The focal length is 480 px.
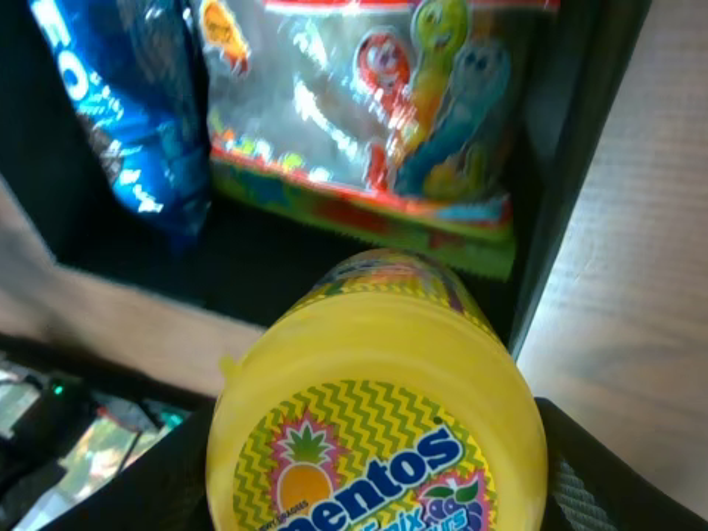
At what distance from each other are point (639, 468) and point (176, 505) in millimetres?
311

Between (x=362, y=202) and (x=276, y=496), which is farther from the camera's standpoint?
(x=362, y=202)

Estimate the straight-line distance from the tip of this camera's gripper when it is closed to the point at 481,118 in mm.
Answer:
101

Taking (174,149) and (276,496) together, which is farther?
(174,149)

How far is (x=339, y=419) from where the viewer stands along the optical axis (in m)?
0.066

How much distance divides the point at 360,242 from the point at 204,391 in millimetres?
325

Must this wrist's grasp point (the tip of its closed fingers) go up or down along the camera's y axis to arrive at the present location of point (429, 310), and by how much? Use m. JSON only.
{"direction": "up", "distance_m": 0.027}

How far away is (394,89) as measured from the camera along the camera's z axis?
144mm

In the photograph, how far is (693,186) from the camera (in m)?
0.164

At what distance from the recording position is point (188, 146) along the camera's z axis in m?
0.198

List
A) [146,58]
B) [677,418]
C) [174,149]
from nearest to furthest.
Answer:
[146,58] < [174,149] < [677,418]

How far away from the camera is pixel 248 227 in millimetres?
224

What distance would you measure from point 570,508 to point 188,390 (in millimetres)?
458

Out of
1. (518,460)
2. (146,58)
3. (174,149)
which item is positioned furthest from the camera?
(174,149)

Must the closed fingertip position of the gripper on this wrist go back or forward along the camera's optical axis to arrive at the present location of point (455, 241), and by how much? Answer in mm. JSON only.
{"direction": "forward", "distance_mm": 88}

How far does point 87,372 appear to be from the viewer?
525mm

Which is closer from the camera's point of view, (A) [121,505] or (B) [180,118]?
(A) [121,505]

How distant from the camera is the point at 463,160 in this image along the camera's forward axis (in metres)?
0.153

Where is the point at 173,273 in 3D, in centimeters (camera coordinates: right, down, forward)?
(-7.6, 0.3, 20.4)

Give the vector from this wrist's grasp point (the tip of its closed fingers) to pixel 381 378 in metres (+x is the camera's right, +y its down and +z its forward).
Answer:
(0.001, -0.019, -0.030)

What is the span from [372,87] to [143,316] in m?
0.326

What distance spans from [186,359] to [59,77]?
0.951ft

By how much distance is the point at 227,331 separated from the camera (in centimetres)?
36.3

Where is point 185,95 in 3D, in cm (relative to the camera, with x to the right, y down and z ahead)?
(-6.7, -6.8, 19.1)

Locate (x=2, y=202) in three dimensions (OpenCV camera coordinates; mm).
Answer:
(-258, -46, 355)

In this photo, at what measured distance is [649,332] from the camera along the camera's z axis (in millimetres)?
216

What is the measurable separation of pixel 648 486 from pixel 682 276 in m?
0.159
